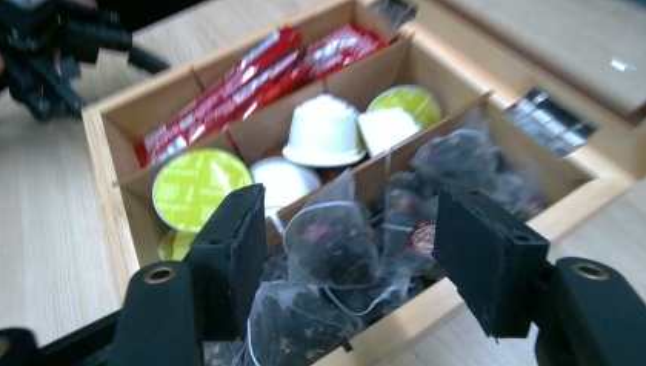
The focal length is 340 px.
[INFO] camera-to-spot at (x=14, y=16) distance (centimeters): 25
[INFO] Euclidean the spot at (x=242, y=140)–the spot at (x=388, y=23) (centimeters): 13
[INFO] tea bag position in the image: (x=332, y=243)
